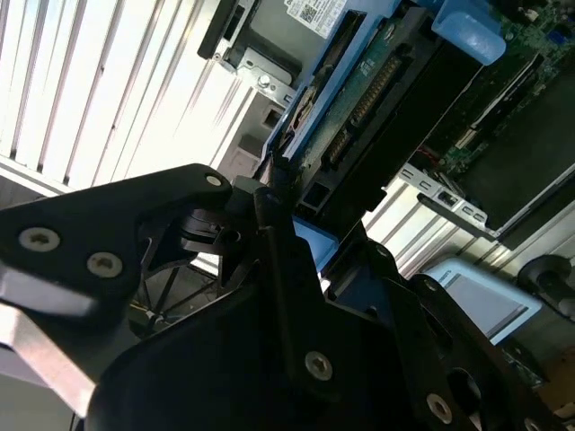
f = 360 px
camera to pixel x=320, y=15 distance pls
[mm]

Around 277 mm.

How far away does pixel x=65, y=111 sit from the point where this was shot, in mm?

Around 489 mm.

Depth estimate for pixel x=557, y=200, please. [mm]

Around 334 mm.

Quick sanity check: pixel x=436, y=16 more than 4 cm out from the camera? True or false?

True.

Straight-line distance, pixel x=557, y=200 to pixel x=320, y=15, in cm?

Around 27.7 cm.

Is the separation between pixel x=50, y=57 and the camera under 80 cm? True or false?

True.

